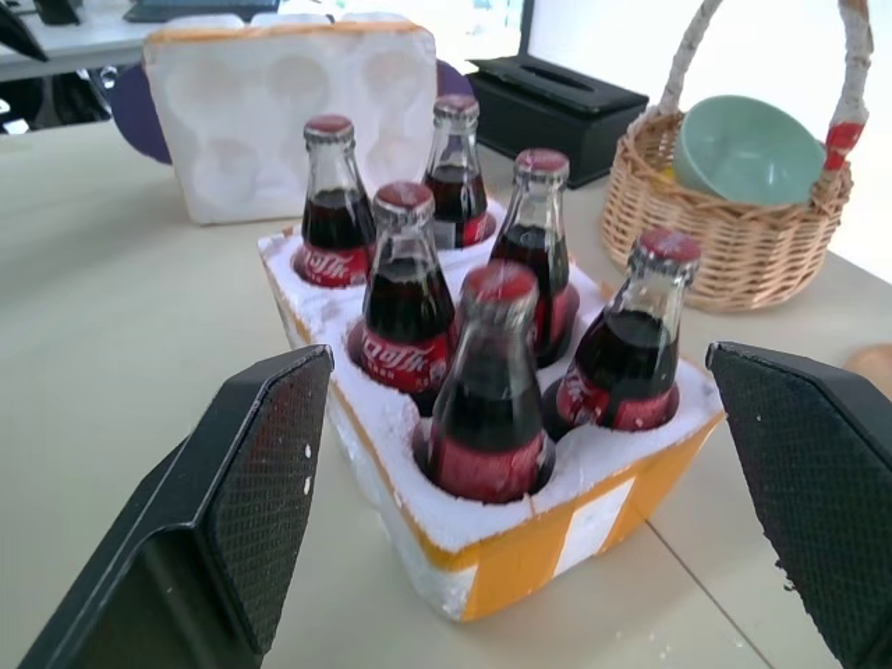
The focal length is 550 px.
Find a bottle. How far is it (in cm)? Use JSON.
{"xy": [336, 254], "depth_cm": 32.8}
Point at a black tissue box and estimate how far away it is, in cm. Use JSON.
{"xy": [537, 103], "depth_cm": 65.2}
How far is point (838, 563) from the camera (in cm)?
6.8
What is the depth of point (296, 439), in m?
0.082
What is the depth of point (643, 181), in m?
0.471
